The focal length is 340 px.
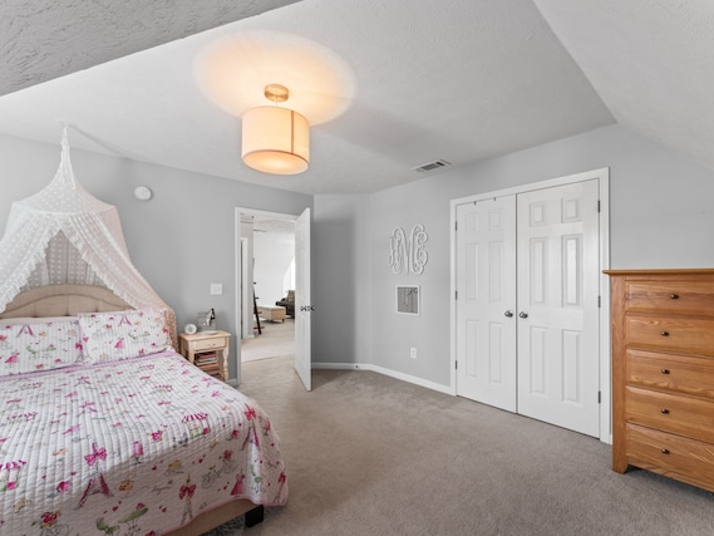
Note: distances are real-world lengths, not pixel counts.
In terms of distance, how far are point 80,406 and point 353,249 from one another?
3569mm

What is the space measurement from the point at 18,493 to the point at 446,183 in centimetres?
393

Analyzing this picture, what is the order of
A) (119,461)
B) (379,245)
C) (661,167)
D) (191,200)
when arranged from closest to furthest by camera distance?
(119,461)
(661,167)
(191,200)
(379,245)

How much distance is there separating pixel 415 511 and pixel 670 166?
2893mm

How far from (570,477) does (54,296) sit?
418 centimetres

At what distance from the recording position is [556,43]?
177 cm

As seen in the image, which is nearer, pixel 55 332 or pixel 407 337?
pixel 55 332

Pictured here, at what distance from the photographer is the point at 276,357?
5.50m

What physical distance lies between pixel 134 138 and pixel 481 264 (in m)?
3.44

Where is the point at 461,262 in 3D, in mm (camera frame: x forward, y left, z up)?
(3747, -1123, 54)

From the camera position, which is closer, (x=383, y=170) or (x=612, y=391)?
(x=612, y=391)

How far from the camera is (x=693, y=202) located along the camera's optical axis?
243 cm

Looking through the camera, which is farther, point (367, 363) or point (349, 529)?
point (367, 363)

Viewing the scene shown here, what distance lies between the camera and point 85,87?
2108mm

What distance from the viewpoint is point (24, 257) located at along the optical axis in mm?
2482

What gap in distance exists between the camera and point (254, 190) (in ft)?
14.1

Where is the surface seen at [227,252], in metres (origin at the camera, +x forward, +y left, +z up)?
(4.04, 1.55, 0.18)

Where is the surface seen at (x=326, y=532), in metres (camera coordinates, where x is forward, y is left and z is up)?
(1.76, 0.16, -1.36)

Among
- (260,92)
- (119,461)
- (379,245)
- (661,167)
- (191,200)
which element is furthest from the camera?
(379,245)

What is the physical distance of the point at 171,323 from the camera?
133 inches

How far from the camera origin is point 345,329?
4903 mm

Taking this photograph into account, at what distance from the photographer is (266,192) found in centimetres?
441

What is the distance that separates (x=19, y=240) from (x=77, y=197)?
497 millimetres
